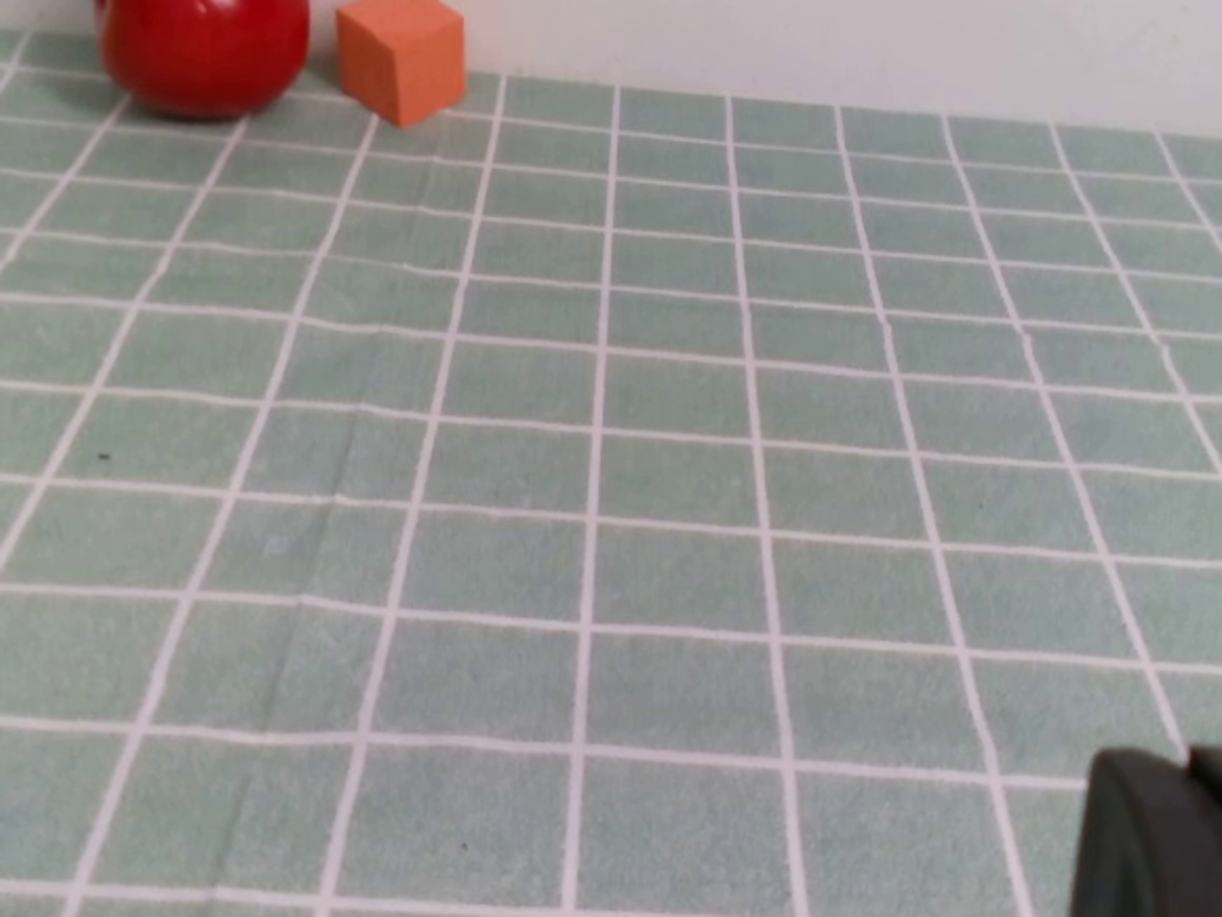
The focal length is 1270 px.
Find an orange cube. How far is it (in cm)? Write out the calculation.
Pixel: (401, 41)
Opposite edges: (340, 54), (464, 54)
Size in the image = 464 - 340 = 124 px
Physical size ~ 4.7 cm
Depth = focal length * physical size / size in the image = 1270 * 4.7 / 124 = 48.1 cm
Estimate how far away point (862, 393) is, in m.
0.39
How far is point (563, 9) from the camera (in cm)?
51.2
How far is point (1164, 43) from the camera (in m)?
0.52
